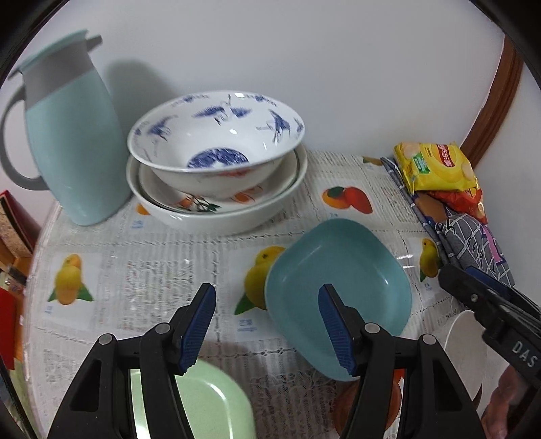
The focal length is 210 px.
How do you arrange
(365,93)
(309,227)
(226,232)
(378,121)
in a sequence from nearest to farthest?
1. (226,232)
2. (309,227)
3. (365,93)
4. (378,121)

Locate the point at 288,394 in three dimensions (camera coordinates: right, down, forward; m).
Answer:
(0.019, 0.140, 0.141)

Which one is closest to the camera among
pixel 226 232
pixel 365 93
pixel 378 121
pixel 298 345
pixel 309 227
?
pixel 298 345

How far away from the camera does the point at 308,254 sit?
198 mm

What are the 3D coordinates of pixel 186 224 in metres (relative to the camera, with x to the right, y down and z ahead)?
(-0.066, -0.009, 0.160)

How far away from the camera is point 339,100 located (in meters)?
0.272

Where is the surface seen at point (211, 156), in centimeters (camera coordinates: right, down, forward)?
(-6.9, -9.8, 23.9)

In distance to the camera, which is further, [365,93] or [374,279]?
[365,93]

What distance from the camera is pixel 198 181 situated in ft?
0.488

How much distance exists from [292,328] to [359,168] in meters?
0.295

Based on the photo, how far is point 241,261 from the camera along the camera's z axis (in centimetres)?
20.3

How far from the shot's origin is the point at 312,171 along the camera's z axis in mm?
304

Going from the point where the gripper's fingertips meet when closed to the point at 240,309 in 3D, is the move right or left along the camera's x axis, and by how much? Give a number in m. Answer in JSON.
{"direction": "left", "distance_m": 0.023}

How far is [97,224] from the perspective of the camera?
20.3cm

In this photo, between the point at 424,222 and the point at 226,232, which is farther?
the point at 424,222

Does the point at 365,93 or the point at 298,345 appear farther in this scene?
the point at 365,93

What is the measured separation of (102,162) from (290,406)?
1.020ft

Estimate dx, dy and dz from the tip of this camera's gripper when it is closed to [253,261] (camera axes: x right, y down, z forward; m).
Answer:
(-0.013, -0.009, 0.072)

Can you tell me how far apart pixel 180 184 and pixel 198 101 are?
0.487 ft

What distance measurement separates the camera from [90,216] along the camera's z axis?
19.2 centimetres

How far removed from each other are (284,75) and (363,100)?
0.145 m

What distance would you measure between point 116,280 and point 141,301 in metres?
0.040

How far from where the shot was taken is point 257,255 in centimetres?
20.7

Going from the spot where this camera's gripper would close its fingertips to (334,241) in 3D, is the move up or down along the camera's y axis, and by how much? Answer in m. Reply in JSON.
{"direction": "up", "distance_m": 0.028}

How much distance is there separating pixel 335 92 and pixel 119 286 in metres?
0.392

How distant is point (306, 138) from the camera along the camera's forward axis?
32.6 cm

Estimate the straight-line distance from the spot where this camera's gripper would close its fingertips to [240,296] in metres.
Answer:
0.062
